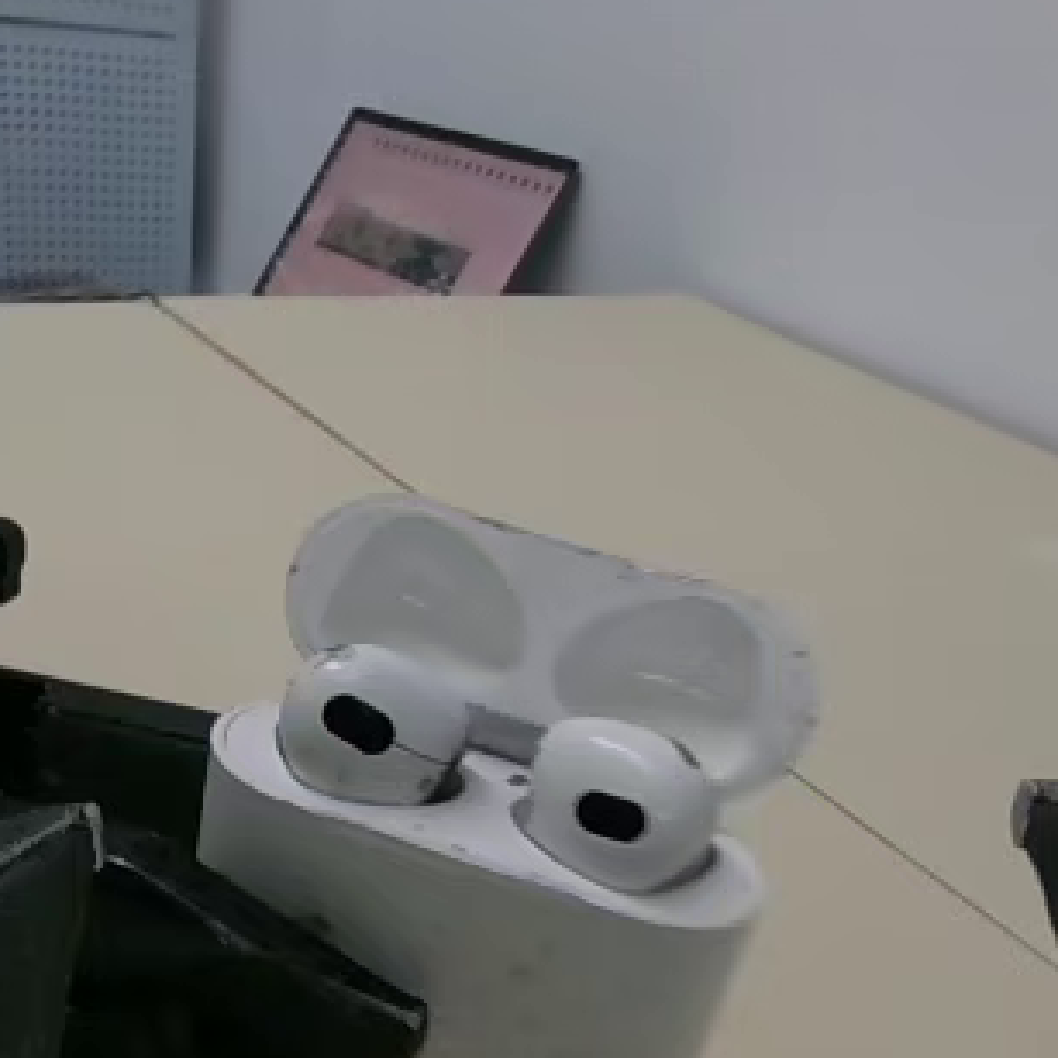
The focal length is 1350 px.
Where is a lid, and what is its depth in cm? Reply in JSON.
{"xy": [546, 628], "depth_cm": 11.9}
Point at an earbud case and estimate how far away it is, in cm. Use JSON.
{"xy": [570, 990], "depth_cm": 11.5}
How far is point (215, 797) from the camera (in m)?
0.119
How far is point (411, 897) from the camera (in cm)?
11.5
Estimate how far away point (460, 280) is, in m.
1.086
